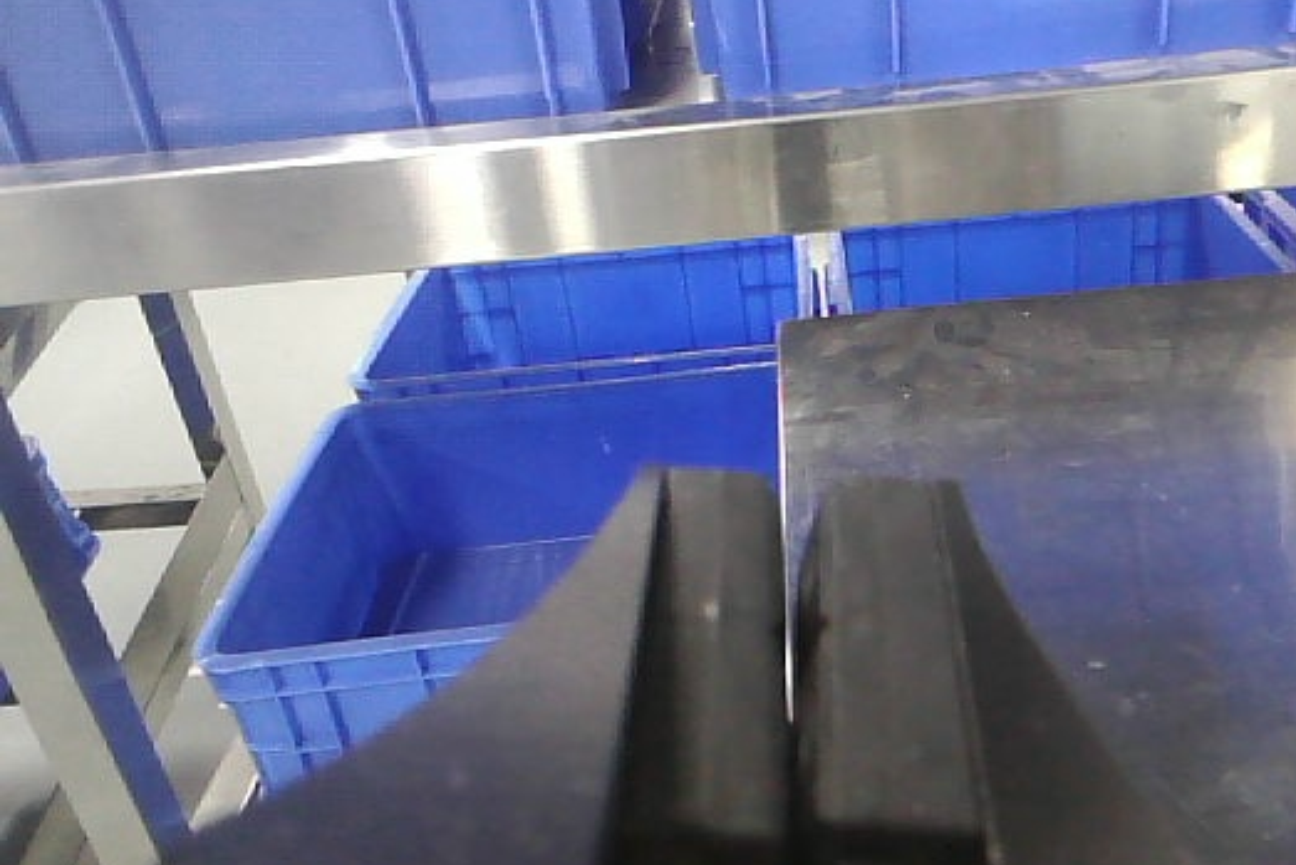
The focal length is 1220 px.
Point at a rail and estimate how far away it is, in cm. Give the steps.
Location: (747, 184)
Edge pixels: (787, 115), (798, 231)
Size in pixels = sqrt((798 - 787)^2 + (231 - 115)^2) = 117 px
True size: about 5.6 cm
Depth = focal length * true size / size in pixels = 1220 * 5.6 / 117 = 58.4 cm
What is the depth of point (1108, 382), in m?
0.522
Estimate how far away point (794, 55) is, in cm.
60.7
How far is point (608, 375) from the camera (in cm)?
111.8
